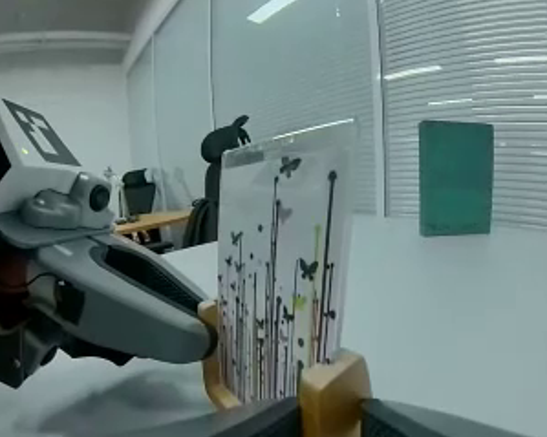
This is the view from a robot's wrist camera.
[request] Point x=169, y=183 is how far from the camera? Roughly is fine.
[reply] 2610 mm
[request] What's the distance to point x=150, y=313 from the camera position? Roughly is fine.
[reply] 127 mm
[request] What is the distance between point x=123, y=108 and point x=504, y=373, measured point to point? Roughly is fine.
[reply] 4408 mm
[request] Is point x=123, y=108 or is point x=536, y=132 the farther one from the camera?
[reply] point x=123, y=108
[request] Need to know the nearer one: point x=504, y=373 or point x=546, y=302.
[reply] point x=504, y=373
